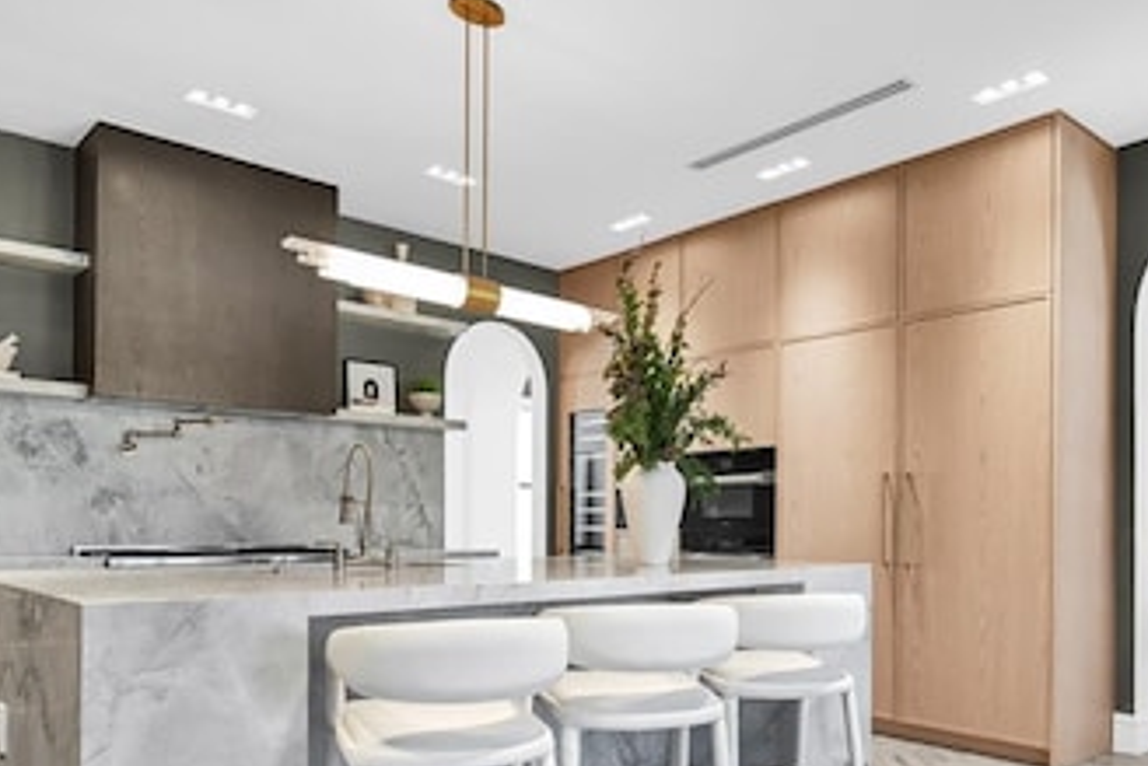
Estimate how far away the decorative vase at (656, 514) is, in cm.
312.1
